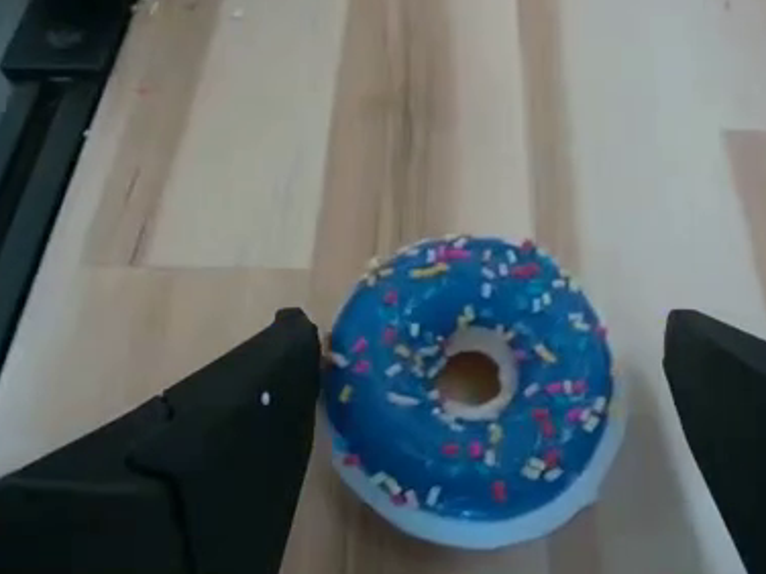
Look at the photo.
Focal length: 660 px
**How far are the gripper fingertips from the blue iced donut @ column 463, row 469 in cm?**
Estimated at 2.4 cm.

